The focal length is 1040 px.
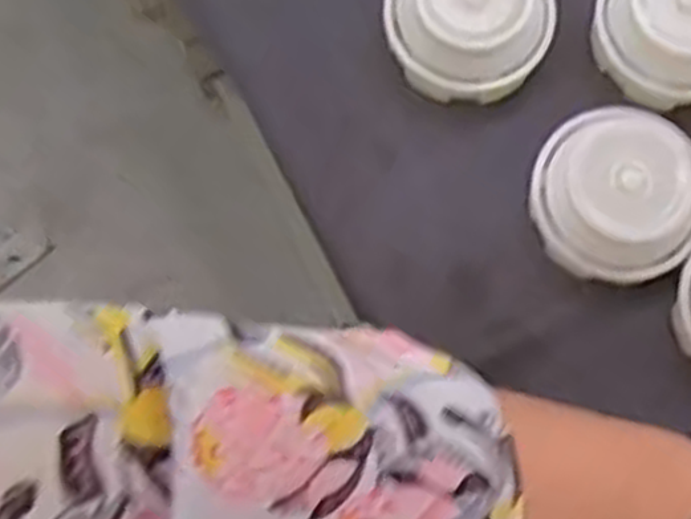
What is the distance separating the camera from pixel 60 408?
247 mm

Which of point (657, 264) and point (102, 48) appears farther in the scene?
point (102, 48)

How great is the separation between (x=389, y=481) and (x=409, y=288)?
0.139 metres

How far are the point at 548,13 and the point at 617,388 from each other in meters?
0.151

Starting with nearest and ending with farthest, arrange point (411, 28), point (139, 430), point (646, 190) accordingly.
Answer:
point (139, 430)
point (646, 190)
point (411, 28)

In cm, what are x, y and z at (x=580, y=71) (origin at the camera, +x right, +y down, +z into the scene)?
(9.9, -7.9, 43.3)

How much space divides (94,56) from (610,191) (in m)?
1.707

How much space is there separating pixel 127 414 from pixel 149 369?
0.041 feet

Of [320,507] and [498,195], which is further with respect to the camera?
[498,195]

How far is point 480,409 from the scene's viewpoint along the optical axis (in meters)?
0.301

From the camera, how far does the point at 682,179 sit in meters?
0.379

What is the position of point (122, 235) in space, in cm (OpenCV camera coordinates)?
(-33.6, -3.6, 159.3)

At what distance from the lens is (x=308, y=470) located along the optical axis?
0.275 meters

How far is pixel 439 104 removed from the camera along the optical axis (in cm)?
42.7

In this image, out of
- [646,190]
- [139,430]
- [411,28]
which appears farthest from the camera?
[411,28]

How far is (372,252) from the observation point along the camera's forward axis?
411mm

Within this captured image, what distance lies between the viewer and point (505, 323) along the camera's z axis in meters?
0.406

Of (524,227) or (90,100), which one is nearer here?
(524,227)

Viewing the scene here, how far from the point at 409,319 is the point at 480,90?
0.098m

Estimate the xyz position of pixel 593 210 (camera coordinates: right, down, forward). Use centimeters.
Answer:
(9.1, -1.8, 37.9)

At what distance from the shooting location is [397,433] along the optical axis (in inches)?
11.24

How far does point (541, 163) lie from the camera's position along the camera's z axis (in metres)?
0.401

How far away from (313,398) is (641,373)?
17.5 centimetres
